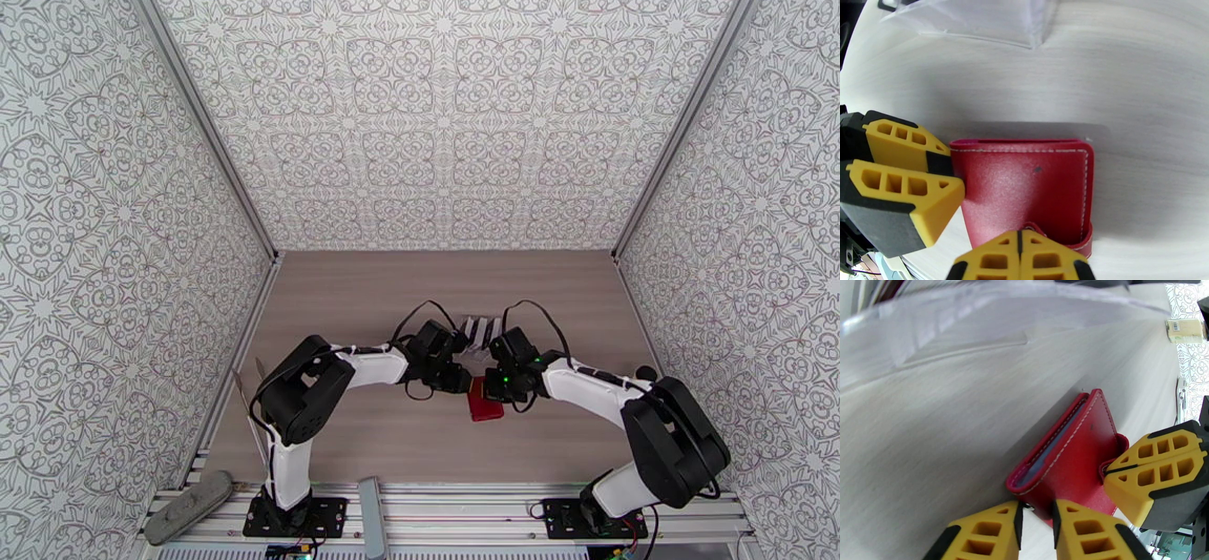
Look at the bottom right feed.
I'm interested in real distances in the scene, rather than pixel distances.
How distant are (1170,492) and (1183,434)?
0.137ft

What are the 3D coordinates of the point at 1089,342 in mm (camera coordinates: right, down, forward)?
(40, -51, 118)

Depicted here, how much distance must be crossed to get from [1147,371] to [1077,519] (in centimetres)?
21.0

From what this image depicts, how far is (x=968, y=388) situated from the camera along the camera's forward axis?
0.235 feet

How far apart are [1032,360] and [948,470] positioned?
62mm

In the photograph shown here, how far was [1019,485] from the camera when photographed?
8.1 cm

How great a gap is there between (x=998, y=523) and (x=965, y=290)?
0.316 ft

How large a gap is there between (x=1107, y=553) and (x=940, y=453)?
0.224 ft

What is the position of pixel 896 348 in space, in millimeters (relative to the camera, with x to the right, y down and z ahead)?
(-47, -24, 51)

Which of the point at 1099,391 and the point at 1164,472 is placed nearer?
the point at 1164,472

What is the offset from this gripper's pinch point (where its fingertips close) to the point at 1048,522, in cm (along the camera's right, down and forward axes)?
(0.7, 0.7, 0.1)

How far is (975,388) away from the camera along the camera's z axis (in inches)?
2.89

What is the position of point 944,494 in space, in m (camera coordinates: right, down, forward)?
(-0.035, 0.031, 0.068)

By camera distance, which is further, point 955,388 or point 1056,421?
point 1056,421

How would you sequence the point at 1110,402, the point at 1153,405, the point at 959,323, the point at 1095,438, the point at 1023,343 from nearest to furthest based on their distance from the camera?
the point at 959,323
the point at 1023,343
the point at 1095,438
the point at 1110,402
the point at 1153,405

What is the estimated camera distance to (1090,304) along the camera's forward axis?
0.118 meters

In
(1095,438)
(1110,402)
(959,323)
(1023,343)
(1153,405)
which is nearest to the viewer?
(959,323)

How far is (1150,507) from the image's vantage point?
0.073 meters

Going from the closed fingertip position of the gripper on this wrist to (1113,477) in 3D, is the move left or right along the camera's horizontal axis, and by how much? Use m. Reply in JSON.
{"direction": "right", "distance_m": 0.045}

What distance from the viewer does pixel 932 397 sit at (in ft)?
0.207

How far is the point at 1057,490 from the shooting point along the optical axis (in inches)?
3.44

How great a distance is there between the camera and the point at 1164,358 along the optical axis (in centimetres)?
27.8

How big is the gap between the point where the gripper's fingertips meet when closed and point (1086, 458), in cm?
4.0

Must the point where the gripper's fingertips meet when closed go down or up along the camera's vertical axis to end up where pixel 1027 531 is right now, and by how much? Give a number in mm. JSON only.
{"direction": "down", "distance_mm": 18}

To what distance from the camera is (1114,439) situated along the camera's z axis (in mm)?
125

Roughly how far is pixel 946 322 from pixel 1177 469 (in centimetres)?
13.1
